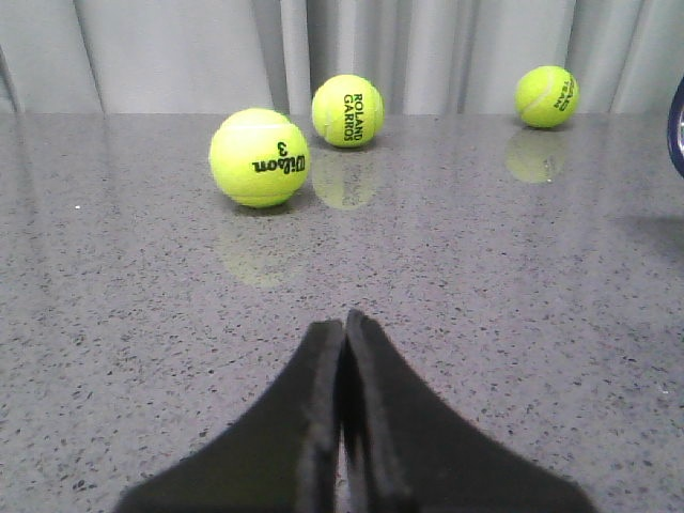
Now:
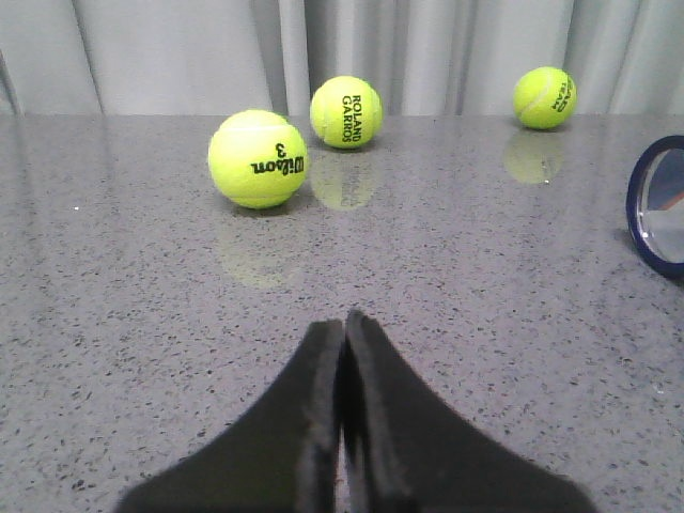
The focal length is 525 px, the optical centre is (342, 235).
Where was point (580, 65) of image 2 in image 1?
[582, 64]
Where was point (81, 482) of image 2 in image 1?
[82, 482]
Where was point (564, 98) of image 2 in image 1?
[567, 97]
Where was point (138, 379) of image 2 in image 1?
[139, 379]
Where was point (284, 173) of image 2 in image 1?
[286, 172]
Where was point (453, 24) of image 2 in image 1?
[455, 22]
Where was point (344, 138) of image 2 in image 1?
[346, 137]
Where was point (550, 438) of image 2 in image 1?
[554, 439]
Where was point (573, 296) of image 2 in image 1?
[576, 296]
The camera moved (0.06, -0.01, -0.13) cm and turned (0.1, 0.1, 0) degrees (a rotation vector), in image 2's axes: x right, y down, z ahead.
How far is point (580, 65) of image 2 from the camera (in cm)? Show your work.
Same point in image 1: (582, 64)
Lens distortion: small
Without the rotation = (582, 64) rotated by (-0.1, -0.1, 0) degrees = (581, 65)
Parallax in x = 581 − 580 = 1 px, too small to triangulate
Depth by eye ≈ 65.8 cm
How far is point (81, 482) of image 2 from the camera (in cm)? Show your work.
Same point in image 1: (82, 482)
Lens distortion: small
Without the rotation = (82, 482) rotated by (-0.1, -0.1, 0) degrees = (81, 483)
Parallax in y = 483 − 482 = 1 px, too small to triangulate
Depth by eye ≈ 17.6 cm
